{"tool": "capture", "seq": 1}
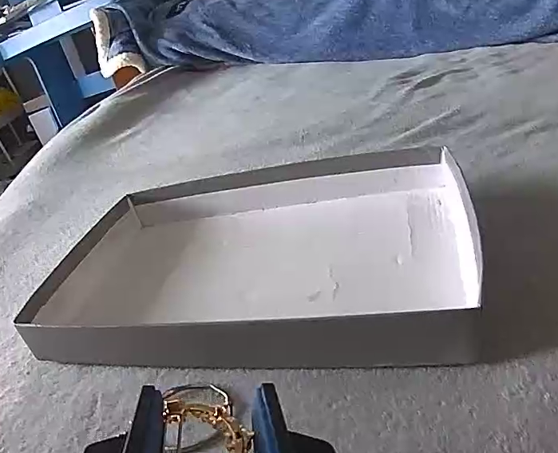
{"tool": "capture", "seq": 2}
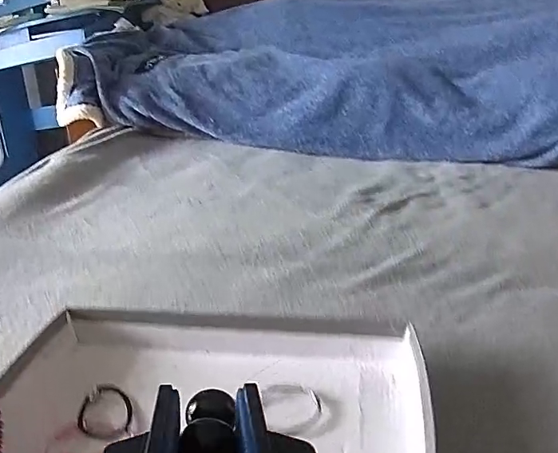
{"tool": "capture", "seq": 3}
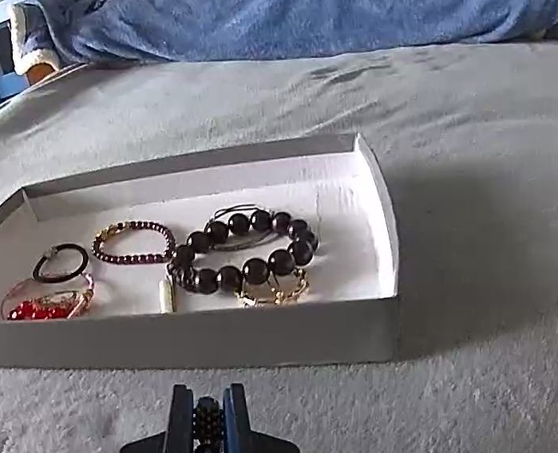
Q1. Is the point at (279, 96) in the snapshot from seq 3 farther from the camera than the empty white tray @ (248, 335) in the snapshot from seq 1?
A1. yes

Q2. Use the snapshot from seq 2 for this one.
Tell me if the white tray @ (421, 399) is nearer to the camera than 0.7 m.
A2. yes

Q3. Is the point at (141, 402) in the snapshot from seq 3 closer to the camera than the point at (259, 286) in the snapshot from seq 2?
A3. yes

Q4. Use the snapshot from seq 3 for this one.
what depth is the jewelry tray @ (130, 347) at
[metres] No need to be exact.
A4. 0.22 m

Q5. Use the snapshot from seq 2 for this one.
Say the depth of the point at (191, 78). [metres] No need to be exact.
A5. 1.04 m

